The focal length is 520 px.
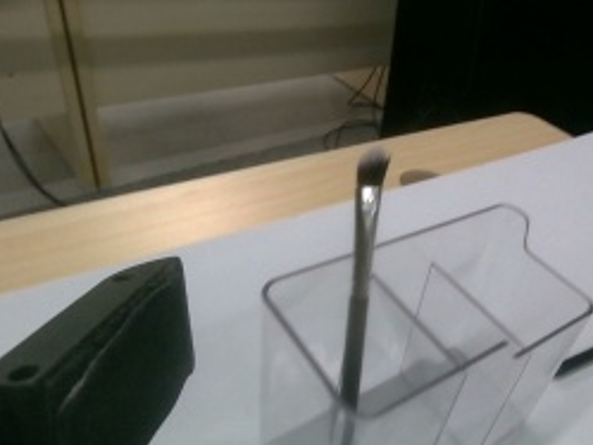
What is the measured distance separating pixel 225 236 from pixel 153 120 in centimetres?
154.8

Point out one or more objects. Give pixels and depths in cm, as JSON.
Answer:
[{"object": "leaning brush", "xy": [356, 303], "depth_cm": 18.6}, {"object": "organizer", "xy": [432, 351], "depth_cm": 16.9}]

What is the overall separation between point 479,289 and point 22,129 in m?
1.716

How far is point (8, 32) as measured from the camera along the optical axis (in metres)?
1.204

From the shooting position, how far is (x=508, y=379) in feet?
0.601

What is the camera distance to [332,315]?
0.195 meters

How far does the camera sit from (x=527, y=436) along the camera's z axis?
9.51 inches

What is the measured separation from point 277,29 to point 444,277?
4.741ft

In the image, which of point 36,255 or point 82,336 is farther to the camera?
point 36,255

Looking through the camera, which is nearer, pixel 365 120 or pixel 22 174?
pixel 22 174

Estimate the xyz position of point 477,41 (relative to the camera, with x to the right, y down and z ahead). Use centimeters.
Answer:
(46.8, -46.8, 129.5)

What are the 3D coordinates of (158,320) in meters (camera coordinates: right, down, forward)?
(-0.021, 0.015, 0.084)

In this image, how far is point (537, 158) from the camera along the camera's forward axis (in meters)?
0.483

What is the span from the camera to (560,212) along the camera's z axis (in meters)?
0.408

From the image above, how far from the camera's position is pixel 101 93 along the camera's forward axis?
1386 millimetres

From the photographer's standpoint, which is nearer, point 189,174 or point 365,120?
point 189,174

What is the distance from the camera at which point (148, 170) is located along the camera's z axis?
1596 millimetres

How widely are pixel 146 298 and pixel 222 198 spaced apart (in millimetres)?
346
